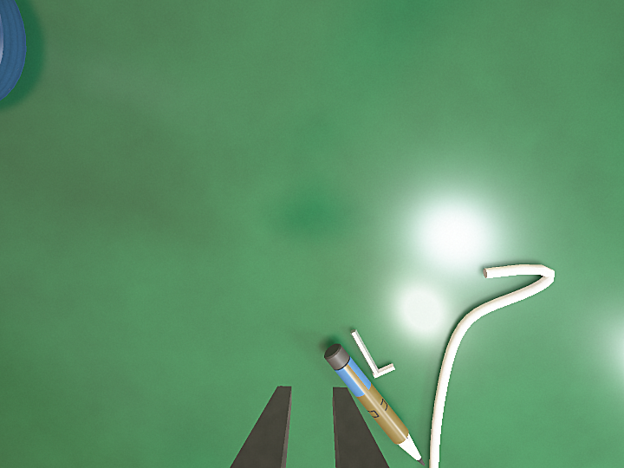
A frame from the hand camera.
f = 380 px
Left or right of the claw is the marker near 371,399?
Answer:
right
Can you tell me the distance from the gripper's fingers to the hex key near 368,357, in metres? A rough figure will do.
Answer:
0.13 metres
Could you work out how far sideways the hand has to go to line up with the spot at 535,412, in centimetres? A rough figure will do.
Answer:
16 centimetres right
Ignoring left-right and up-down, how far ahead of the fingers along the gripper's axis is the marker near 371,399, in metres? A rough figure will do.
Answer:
0.10 metres
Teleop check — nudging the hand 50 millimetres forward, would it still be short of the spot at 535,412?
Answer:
yes
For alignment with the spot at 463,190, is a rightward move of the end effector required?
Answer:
yes
